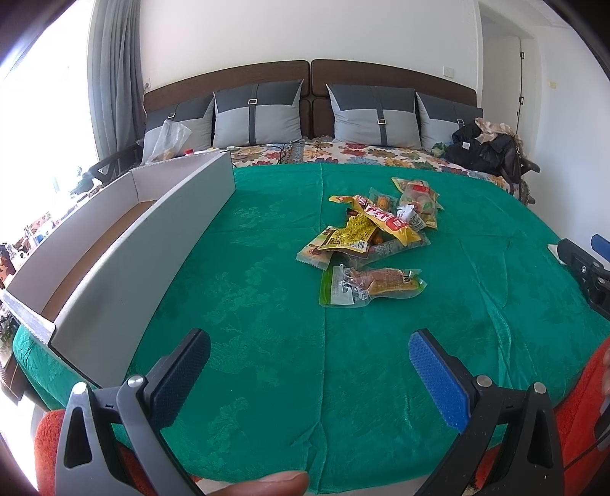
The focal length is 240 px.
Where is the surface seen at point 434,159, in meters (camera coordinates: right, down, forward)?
(0.710, -0.577, 1.089)

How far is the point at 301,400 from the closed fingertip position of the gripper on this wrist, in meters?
0.092

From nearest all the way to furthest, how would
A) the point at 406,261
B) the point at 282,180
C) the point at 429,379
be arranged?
the point at 429,379
the point at 406,261
the point at 282,180

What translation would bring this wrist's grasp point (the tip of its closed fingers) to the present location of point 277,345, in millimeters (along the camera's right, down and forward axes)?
(-30, 46, 86)

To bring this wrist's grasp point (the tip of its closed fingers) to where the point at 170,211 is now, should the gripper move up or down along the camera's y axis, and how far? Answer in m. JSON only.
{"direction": "up", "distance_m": 0.102}

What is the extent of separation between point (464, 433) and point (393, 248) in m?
0.295

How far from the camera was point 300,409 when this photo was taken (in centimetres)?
16.7

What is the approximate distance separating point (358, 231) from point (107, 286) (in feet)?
1.025

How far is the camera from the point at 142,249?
8.48 inches

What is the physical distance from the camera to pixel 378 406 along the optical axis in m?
0.165

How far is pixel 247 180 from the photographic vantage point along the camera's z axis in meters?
0.569

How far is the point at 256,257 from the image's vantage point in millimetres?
325

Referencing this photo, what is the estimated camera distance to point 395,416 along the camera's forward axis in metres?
0.156

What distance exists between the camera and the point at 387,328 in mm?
228

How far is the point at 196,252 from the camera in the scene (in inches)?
13.27

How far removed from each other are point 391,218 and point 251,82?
1502 millimetres

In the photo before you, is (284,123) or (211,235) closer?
(211,235)

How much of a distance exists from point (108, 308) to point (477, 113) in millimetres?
2057

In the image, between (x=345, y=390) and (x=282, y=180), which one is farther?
(x=282, y=180)

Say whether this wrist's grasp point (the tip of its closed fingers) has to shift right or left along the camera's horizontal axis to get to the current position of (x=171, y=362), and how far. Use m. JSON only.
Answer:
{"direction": "left", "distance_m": 0.054}

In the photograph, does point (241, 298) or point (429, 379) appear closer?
point (429, 379)

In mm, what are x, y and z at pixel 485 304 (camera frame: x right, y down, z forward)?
(231, 55, 239)

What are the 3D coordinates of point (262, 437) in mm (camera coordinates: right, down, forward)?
(-36, 139, 147)

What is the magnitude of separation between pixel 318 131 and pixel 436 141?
783 mm

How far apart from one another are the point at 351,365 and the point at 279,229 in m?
0.251

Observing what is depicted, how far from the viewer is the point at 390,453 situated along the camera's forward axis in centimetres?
13.1

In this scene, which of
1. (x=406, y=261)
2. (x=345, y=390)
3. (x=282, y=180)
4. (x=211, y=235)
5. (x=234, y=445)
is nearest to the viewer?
(x=234, y=445)
